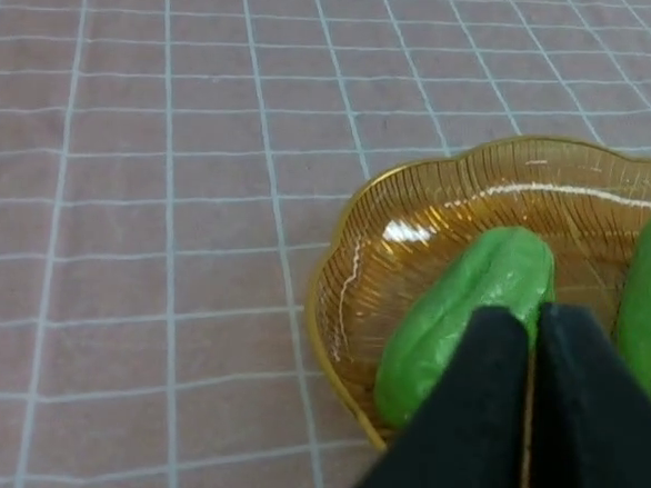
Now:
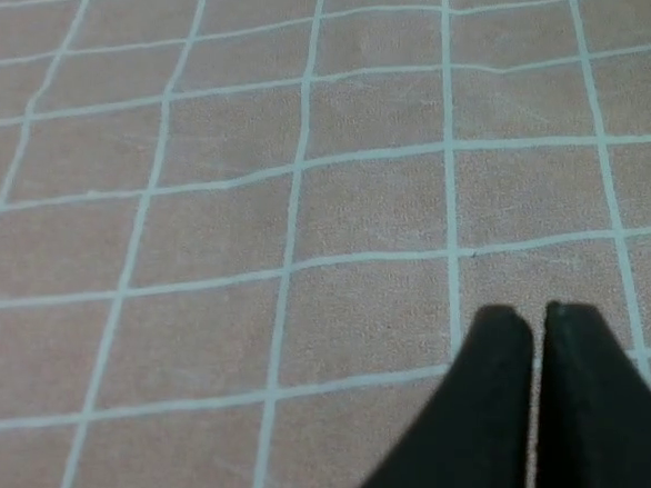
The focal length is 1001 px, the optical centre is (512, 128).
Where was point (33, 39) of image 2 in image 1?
out of view
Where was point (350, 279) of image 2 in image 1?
out of view
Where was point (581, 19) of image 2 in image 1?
[176, 415]
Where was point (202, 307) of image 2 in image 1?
out of view
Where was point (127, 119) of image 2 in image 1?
out of view
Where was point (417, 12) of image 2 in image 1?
out of view
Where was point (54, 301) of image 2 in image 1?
out of view
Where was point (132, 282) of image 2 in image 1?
out of view
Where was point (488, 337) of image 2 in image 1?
on the gripper
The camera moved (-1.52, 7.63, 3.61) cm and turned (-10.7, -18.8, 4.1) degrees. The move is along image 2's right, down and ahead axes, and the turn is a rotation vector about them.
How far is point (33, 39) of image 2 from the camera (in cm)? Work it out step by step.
Match in image 1: out of view, so can't triangulate
Depth by eye ≈ 38.9 cm
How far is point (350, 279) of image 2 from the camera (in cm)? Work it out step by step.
Match in image 1: out of view, so can't triangulate
Depth by eye ≈ 28.7 cm
